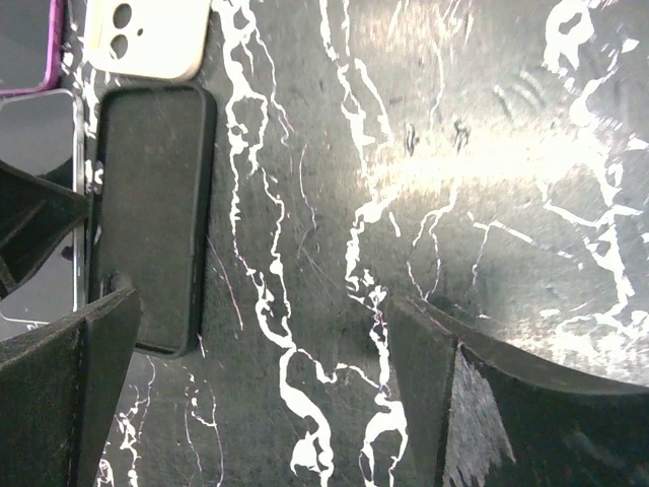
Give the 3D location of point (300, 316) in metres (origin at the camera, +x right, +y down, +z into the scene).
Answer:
(-0.013, 0.037, 0.223)

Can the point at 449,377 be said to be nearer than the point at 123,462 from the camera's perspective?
Yes

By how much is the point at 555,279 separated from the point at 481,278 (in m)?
0.03

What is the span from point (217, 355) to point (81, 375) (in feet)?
0.46

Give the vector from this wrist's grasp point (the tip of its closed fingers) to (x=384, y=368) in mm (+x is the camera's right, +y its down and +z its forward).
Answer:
(50, 40, 64)

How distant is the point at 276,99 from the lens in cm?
22.4

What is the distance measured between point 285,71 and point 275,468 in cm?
20.6

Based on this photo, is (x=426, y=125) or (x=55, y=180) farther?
(x=55, y=180)

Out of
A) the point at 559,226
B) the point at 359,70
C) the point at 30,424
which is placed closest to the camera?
the point at 30,424

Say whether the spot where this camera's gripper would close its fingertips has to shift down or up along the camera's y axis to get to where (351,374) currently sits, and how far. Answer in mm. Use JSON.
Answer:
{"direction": "down", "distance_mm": 45}

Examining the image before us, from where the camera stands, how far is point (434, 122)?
0.20 m

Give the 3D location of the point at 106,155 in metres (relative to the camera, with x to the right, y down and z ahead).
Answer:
(-0.132, -0.053, 0.256)

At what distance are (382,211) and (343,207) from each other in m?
0.02

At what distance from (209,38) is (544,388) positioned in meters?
0.23

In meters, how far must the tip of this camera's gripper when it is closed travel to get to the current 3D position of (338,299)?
0.08

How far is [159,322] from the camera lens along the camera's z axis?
0.24 meters

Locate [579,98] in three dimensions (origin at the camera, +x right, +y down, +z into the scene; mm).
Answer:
(102, -58, 187)

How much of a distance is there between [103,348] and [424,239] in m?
0.14

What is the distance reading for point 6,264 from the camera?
0.20 metres

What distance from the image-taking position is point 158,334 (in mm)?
245

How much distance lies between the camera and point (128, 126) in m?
0.25

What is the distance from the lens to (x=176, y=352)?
233 millimetres

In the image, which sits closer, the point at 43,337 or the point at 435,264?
the point at 43,337

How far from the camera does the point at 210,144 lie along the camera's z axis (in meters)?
0.23

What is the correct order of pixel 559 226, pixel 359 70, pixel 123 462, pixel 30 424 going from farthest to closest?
pixel 123 462
pixel 359 70
pixel 559 226
pixel 30 424

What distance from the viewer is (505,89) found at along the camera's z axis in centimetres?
19.5

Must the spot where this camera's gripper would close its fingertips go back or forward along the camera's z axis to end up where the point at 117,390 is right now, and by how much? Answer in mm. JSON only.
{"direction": "back", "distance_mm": 23}
